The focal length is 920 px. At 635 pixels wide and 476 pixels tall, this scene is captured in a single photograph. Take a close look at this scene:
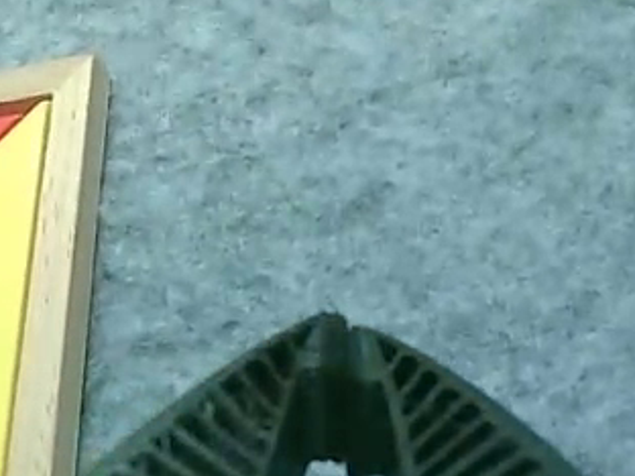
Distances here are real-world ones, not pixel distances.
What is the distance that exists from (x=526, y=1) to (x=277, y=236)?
2.93 inches

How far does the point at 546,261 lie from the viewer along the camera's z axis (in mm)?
171

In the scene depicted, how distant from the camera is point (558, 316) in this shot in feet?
0.55

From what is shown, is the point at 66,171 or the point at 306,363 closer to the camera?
the point at 306,363

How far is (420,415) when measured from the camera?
0.11 m

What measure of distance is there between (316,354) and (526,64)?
0.10m

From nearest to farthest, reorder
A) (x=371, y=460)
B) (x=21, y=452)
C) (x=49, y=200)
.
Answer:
(x=371, y=460)
(x=21, y=452)
(x=49, y=200)

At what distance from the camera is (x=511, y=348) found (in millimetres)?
167

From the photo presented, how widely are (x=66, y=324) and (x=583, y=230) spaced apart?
10.3 cm

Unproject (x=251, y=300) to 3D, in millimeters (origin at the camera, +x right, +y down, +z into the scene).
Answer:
(-13, 12, 187)

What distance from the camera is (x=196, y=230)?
0.649 ft

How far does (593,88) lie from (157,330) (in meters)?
0.10

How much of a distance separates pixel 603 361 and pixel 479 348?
0.02 metres

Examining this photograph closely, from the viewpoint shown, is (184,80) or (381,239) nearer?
(381,239)

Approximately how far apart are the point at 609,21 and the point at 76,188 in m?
0.12

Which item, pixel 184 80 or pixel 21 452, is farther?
pixel 184 80

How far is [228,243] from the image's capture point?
194 mm

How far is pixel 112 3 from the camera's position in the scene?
0.760ft

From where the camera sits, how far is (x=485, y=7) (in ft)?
0.65

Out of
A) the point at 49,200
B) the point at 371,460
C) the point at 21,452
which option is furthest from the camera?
the point at 49,200

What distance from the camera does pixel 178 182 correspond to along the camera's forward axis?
205 mm

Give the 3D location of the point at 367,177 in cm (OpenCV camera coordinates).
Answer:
(1.0, -1.2, 19.0)

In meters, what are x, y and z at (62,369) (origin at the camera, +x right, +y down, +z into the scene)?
(-0.049, 0.025, 0.185)
